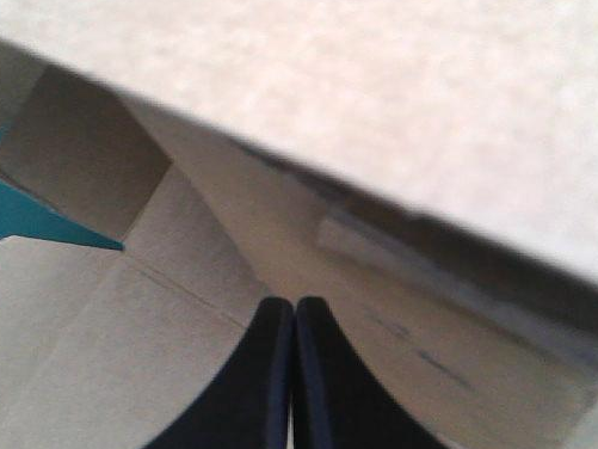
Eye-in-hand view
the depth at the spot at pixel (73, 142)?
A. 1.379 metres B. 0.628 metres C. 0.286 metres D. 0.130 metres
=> C
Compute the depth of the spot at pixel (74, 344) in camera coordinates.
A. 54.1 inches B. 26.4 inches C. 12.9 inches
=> C
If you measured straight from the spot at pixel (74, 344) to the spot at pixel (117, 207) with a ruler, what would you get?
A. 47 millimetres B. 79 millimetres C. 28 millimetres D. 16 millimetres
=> B
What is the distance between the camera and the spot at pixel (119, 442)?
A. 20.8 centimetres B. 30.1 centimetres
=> B
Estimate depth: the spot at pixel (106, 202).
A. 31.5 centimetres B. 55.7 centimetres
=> A
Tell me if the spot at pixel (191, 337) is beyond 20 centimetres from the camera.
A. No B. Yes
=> B
